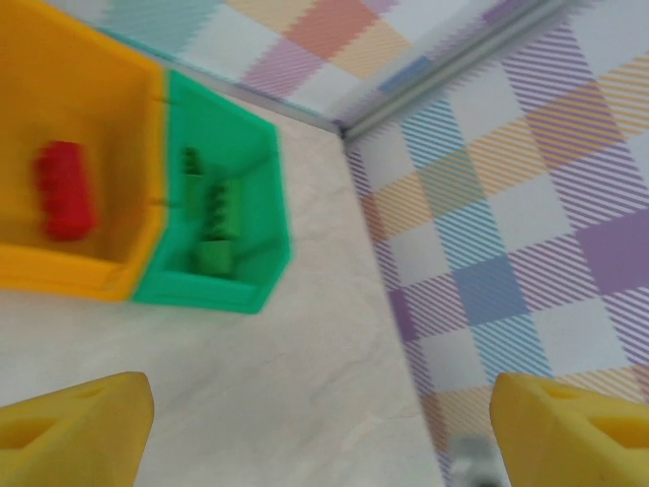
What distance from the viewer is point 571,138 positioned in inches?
20.76

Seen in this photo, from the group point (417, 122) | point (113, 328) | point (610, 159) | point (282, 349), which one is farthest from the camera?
point (417, 122)

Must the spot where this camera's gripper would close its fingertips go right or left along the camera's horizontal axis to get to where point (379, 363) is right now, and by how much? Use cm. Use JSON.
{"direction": "right", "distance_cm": 8.1}

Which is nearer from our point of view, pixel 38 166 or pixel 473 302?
pixel 38 166

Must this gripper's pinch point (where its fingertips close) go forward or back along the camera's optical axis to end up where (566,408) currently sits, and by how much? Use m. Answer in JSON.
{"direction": "back", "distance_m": 0.022}

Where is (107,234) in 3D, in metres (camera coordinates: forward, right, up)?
(0.302, -0.161, 0.008)

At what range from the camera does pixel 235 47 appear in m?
0.468

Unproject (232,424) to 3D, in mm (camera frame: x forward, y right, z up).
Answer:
(339, -74, -154)

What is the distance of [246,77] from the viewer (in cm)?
52.6

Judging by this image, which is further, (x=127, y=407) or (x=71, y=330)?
(x=71, y=330)

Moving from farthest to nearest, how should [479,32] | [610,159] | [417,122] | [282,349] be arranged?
[417,122] > [479,32] > [610,159] > [282,349]

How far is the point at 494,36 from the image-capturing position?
559 millimetres

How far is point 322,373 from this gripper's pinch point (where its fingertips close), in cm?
36.6

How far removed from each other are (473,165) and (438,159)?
0.189 feet

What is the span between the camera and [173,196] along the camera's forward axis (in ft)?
0.918

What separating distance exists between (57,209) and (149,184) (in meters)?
0.065

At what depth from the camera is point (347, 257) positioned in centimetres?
55.8

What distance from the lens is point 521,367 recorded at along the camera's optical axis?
563 millimetres

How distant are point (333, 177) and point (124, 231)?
373 mm

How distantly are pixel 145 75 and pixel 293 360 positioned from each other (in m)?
0.296

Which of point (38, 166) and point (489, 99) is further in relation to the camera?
point (489, 99)

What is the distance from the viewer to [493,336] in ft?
1.925

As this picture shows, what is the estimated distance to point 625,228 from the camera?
49.1 cm

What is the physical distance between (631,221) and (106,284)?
57.6cm

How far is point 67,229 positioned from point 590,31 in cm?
63.9

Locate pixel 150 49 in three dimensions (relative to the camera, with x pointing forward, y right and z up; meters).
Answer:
(0.429, -0.183, 0.213)

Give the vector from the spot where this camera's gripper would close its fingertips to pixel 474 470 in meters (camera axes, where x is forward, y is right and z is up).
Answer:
(0.099, 0.075, -0.075)
